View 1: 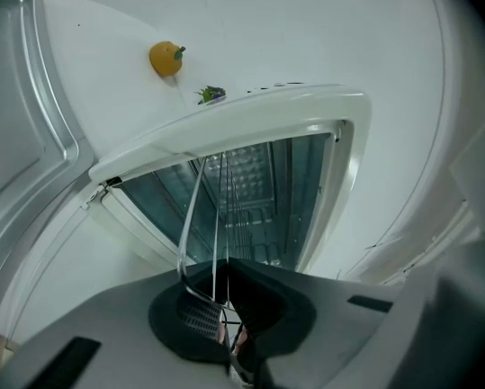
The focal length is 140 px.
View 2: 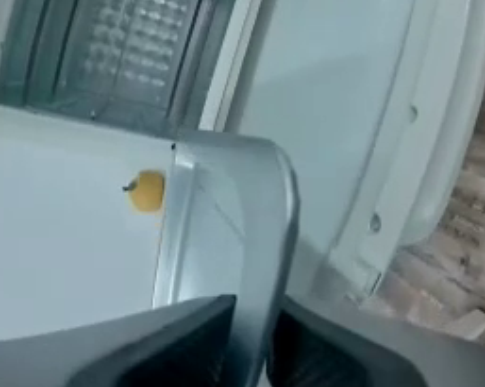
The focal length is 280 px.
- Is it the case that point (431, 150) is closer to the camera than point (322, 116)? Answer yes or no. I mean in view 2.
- Yes
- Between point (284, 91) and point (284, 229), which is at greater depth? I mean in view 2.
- Point (284, 91)
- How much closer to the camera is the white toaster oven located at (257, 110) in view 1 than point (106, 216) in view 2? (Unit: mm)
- 641 millimetres
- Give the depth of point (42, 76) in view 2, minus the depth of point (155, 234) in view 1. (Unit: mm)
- 192 millimetres
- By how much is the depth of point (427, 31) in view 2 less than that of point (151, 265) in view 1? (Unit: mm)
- 65 millimetres
